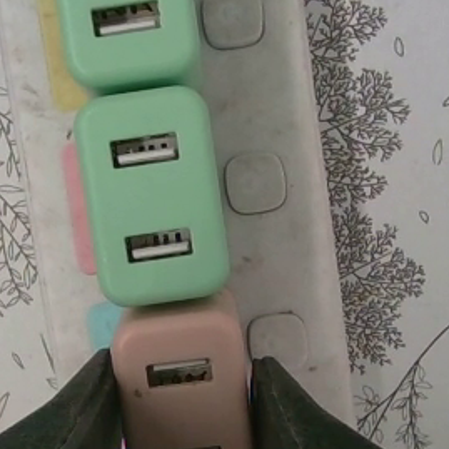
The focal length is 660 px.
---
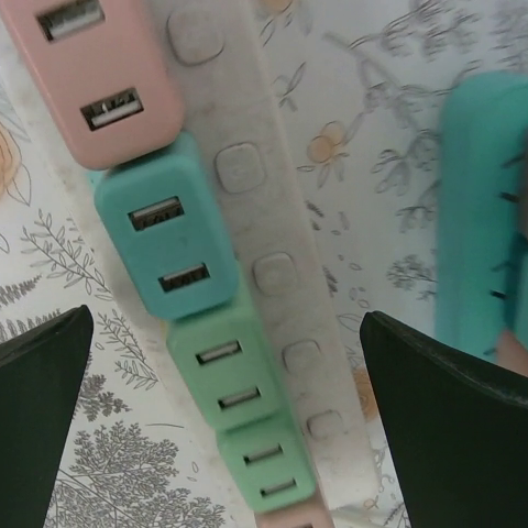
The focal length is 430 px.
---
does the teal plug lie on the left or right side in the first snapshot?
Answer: left
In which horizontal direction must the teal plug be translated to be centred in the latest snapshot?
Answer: right
